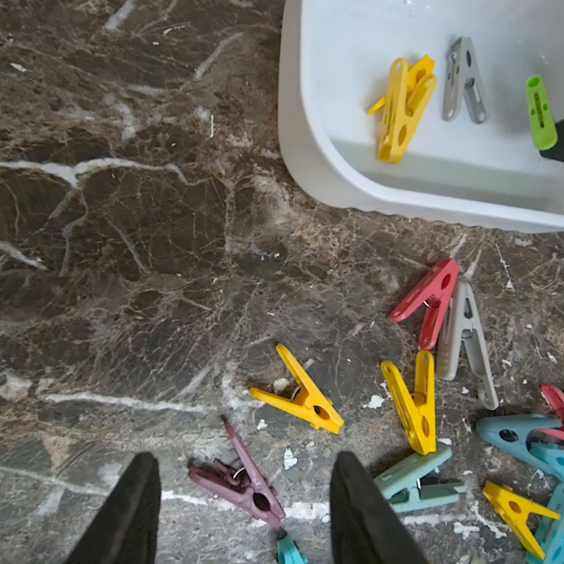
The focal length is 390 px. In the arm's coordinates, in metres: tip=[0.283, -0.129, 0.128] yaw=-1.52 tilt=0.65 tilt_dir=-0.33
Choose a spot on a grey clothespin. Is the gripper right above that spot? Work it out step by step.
Grey clothespin: pixel (465, 325)
Going straight down, the gripper lands at: (183, 387)
Error right in the image ≈ 0.174 m
Error up in the image ≈ 0.028 m
Image right, in the arm's axes = (cos(yaw), sin(yaw)) = (cos(-1.52), sin(-1.52)) = (0.051, -0.999)
Image up, in the arm's axes = (-sin(yaw), cos(yaw)) = (0.999, 0.051)
Move = error right × image right + error up × image up = 0.174 × (0.051, -0.999) + 0.028 × (0.999, 0.051) = (0.037, -0.172) m
Target = tip + move = (0.283, -0.129) + (0.037, -0.172) = (0.320, -0.301) m
Distance to move = √(0.037² + (-0.172)²) = 0.176 m
Lined up (within 0.02 m)? 0.176 ≥ 0.02, so no
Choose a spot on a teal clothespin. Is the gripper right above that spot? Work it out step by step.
Teal clothespin: pixel (400, 486)
Going straight down, the gripper lands at: (183, 387)
Error right in the image ≈ 0.123 m
Error up in the image ≈ -0.056 m
Image right, in the arm's axes = (cos(yaw), sin(yaw)) = (cos(-1.52), sin(-1.52)) = (0.051, -0.999)
Image up, in the arm's axes = (-sin(yaw), cos(yaw)) = (0.999, 0.051)
Move = error right × image right + error up × image up = 0.123 × (0.051, -0.999) + (-0.056) × (0.999, 0.051) = (-0.050, -0.126) m
Target = tip + move = (0.283, -0.129) + (-0.050, -0.126) = (0.233, -0.255) m
Distance to move = √((-0.050)² + (-0.126)²) = 0.136 m
Lined up (within 0.02 m)? 0.136 ≥ 0.02, so no
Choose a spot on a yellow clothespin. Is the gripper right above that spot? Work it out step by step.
Yellow clothespin: pixel (307, 407)
Going straight down, the gripper lands at: (183, 387)
Error right in the image ≈ 0.068 m
Error up in the image ≈ -0.011 m
Image right, in the arm's axes = (cos(yaw), sin(yaw)) = (cos(-1.52), sin(-1.52)) = (0.051, -0.999)
Image up, in the arm's axes = (-sin(yaw), cos(yaw)) = (0.999, 0.051)
Move = error right × image right + error up × image up = 0.068 × (0.051, -0.999) + (-0.011) × (0.999, 0.051) = (-0.008, -0.068) m
Target = tip + move = (0.283, -0.129) + (-0.008, -0.068) = (0.275, -0.197) m
Distance to move = √((-0.008)² + (-0.068)²) = 0.068 m
Lined up (within 0.02 m)? 0.068 ≥ 0.02, so no
